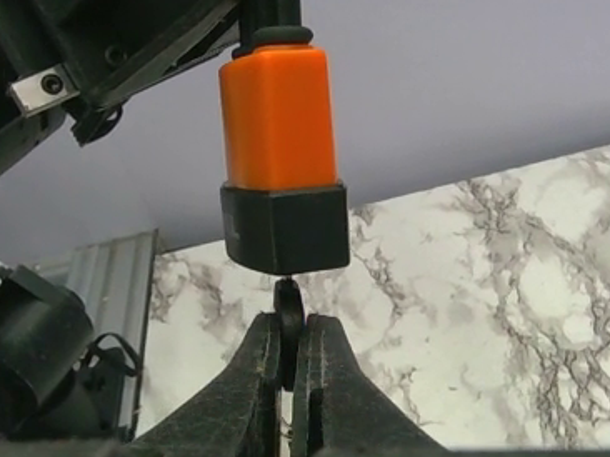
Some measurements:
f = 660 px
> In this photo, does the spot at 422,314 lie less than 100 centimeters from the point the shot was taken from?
Yes
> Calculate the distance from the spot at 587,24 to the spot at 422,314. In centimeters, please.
35.8
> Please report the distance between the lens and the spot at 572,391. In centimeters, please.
44.9
